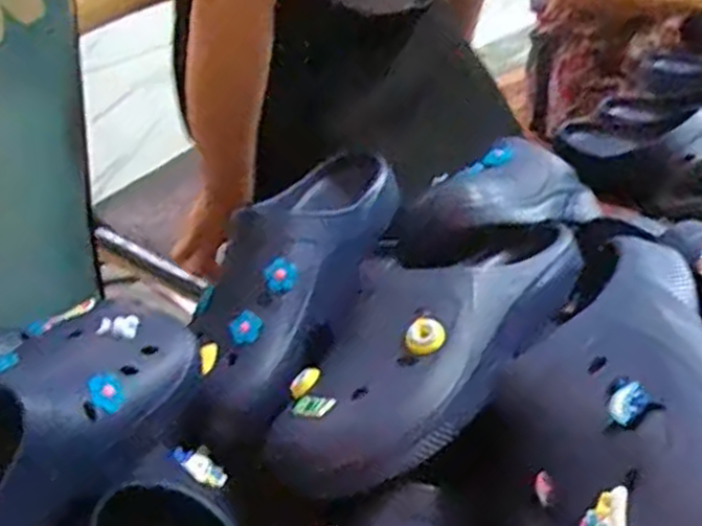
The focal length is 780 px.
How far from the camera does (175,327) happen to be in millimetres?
541

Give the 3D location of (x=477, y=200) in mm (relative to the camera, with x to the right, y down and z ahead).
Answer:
(103, -51, 657)

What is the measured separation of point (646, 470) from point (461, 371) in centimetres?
14.4

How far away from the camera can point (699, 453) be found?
0.38m

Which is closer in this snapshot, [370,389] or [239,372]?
[370,389]

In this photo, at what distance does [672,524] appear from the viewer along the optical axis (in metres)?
0.38

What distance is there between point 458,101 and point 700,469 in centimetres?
78.4

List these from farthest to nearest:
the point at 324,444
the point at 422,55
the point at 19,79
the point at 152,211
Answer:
the point at 152,211 > the point at 422,55 > the point at 19,79 > the point at 324,444

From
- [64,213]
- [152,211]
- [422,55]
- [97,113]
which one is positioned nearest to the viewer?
[64,213]

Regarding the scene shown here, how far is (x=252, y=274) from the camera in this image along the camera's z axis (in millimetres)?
624

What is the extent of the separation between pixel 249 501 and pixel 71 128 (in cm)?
39.6

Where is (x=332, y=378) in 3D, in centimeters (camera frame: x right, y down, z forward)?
(-1.4, 8.0, 53.6)

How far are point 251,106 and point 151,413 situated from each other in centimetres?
39.9

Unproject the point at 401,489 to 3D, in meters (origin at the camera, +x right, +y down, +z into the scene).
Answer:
(0.032, 0.148, 0.507)

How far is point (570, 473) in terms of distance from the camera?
42.9cm

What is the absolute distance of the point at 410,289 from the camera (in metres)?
0.56

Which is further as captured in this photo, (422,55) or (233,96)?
(422,55)

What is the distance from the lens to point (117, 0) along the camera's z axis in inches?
48.56

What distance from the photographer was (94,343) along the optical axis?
509mm

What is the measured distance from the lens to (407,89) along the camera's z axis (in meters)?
1.02

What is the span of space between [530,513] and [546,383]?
3.92 inches

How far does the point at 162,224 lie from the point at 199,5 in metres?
0.65

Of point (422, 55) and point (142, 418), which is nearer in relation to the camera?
point (142, 418)
